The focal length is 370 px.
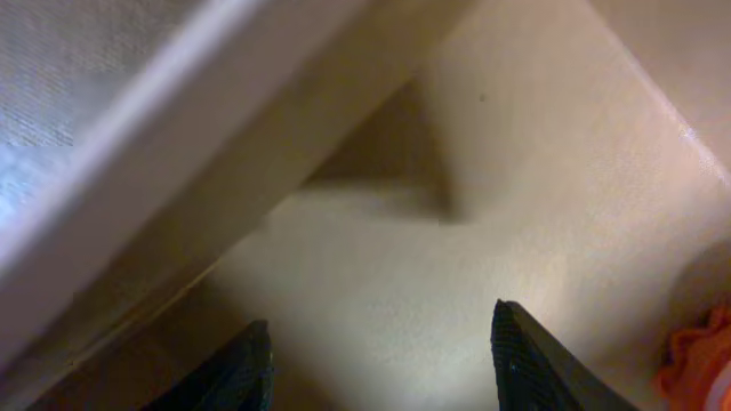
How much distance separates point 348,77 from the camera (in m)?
0.12

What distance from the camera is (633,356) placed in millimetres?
130

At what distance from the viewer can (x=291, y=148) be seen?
0.404 ft

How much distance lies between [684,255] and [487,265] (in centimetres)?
6.7

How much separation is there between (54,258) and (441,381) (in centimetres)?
14.4

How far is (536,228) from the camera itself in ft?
0.41

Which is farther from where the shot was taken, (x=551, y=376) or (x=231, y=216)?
(x=231, y=216)

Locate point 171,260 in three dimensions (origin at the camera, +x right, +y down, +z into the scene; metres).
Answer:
(-0.067, 0.020, 0.129)

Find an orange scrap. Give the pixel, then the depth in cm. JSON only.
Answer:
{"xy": [699, 356], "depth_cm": 12.7}

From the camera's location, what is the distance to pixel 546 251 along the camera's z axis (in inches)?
4.95

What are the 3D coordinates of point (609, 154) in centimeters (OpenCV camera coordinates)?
(8.2, -1.6, 12.1)

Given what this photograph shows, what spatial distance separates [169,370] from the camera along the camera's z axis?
134 millimetres

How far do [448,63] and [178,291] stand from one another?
0.396 ft

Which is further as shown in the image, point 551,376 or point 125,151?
point 125,151

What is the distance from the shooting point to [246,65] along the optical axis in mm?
120

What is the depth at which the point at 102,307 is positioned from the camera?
0.432ft

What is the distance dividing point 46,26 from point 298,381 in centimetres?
14.7
